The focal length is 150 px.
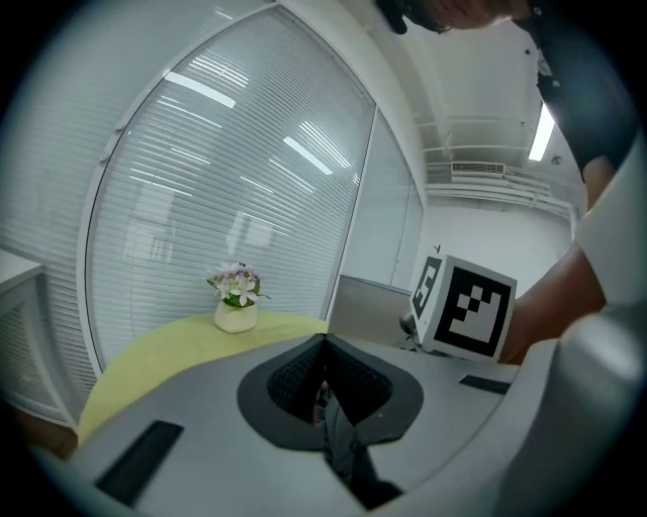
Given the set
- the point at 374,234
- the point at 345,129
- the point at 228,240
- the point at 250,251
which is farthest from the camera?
the point at 374,234

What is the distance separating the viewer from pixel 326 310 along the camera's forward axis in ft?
3.104

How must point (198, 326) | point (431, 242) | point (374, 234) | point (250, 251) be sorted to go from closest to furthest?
point (198, 326) < point (250, 251) < point (374, 234) < point (431, 242)

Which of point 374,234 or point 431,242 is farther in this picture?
point 431,242

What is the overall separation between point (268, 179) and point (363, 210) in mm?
672

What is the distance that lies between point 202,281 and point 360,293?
1.654 feet

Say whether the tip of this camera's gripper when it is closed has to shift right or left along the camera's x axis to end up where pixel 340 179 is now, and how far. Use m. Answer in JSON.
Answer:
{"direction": "right", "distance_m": 0.085}

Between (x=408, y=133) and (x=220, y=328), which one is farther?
(x=408, y=133)

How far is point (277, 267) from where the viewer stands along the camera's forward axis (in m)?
0.648

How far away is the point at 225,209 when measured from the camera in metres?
0.455

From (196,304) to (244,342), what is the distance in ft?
0.839

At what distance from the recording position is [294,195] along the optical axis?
63.8cm

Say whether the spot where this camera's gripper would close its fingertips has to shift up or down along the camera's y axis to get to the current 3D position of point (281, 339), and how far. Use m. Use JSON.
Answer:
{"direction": "down", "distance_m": 0.190}

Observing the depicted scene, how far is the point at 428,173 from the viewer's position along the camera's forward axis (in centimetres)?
234.6

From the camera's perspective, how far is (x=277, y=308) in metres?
0.681

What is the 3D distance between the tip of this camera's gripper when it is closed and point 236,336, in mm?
385

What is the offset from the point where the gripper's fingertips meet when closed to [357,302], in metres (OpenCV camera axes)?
(0.061, 0.037, 0.197)

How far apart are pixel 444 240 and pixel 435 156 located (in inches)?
60.72

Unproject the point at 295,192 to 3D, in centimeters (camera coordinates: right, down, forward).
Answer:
(-12.5, -29.7, 63.9)

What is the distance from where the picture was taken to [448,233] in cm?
225.6

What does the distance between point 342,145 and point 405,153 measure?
120.4 centimetres

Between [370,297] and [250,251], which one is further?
[250,251]

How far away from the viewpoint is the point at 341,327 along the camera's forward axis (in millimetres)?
323

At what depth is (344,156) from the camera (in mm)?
798

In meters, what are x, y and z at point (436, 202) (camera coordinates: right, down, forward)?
(2.144, -1.086, 2.440)

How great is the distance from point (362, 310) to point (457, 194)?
118.61 inches

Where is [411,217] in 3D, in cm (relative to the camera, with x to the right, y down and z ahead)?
(121.3, -57.5, 190.2)
